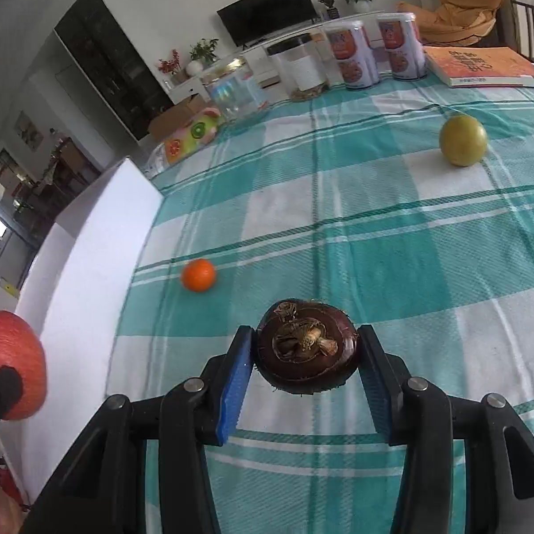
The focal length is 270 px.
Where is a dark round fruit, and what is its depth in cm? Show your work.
Position in the image: (305, 342)
Edges: (253, 346), (357, 346)
Size in pixels = 357 - 253 = 104 px
Actual size: about 4.3 cm
Depth = focal length * actual size / size in pixels = 270 * 4.3 / 104 = 11.2 cm
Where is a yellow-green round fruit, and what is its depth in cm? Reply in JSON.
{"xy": [463, 135], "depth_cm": 19.5}
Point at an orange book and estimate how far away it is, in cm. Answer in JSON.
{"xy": [458, 67], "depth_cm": 29.6}
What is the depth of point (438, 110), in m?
0.285
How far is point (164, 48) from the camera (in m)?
1.928
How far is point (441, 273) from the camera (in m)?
0.180
